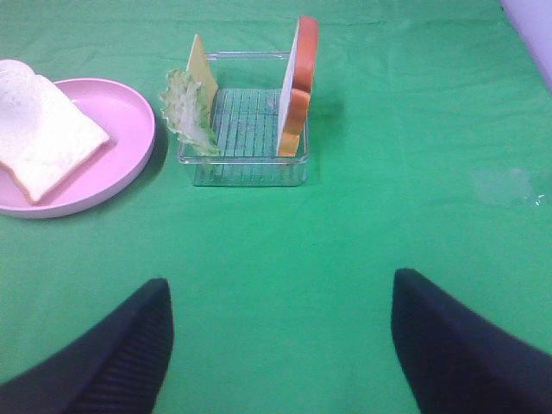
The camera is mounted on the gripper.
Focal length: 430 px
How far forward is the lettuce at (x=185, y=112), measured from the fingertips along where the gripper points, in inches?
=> around 13.4 in
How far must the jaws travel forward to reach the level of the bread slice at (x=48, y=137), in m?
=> around 0.371 m
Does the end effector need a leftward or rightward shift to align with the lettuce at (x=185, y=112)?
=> left
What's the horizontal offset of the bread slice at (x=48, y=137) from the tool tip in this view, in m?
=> 0.242 m to the left
